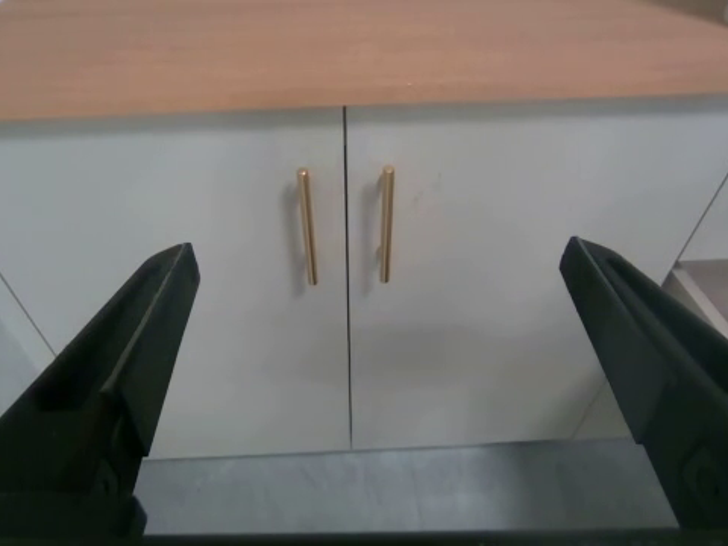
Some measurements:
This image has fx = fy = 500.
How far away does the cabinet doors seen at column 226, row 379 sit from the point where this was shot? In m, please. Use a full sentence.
The distance between the lens and the cabinet doors seen at column 226, row 379 is 0.689 metres.

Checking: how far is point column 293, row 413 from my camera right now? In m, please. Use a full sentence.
The estimated depth of point column 293, row 413 from the camera is 0.769 metres.

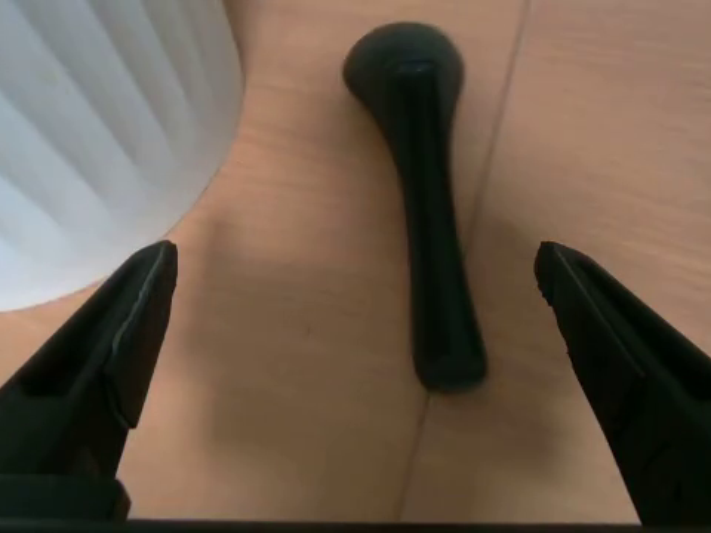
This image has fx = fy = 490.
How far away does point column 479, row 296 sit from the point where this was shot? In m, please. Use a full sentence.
The distance between the lens and point column 479, row 296 is 0.178 metres.

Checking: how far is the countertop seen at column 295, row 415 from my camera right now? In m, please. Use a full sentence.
The estimated depth of the countertop seen at column 295, row 415 from the camera is 0.159 metres.

